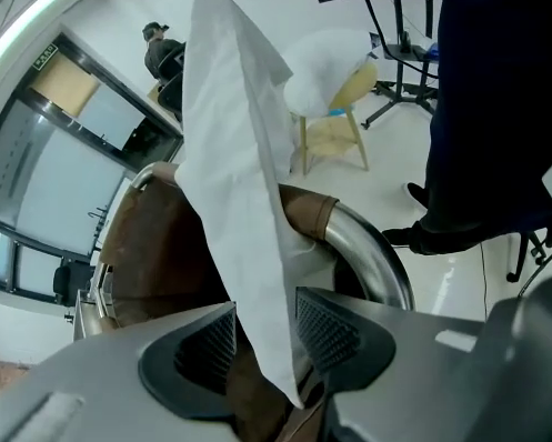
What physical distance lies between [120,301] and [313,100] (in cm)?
76.1

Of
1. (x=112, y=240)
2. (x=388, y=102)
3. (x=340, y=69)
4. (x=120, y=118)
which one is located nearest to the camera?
(x=112, y=240)

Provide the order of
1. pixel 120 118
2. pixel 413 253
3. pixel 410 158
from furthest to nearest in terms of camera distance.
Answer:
pixel 120 118 > pixel 410 158 > pixel 413 253

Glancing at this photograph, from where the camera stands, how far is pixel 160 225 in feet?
0.992

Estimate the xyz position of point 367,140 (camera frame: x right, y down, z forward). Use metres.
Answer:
(0.746, -0.640, 1.189)

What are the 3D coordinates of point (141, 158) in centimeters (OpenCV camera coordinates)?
(-209.9, -96.2, 206.0)

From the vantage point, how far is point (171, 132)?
2.285 m

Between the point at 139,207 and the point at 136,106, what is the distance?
9.167 feet

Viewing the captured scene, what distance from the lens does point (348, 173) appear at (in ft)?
3.903

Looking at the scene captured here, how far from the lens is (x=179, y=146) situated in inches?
98.34

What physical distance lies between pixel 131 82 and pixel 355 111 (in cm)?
276.9

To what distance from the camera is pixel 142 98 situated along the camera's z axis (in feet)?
5.342

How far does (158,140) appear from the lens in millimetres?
2189

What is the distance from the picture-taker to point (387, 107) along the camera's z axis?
1107 mm

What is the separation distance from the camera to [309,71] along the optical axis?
0.450 metres

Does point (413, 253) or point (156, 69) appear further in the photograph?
point (413, 253)

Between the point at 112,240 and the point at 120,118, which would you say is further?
the point at 120,118

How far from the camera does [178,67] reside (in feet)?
1.906

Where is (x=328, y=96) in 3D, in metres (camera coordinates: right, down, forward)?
(0.187, -0.429, 0.483)

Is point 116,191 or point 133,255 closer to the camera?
point 133,255

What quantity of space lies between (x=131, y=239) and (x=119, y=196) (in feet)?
7.920

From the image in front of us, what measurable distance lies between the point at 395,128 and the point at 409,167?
0.380 m

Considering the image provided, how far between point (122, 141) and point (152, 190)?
8.793 ft
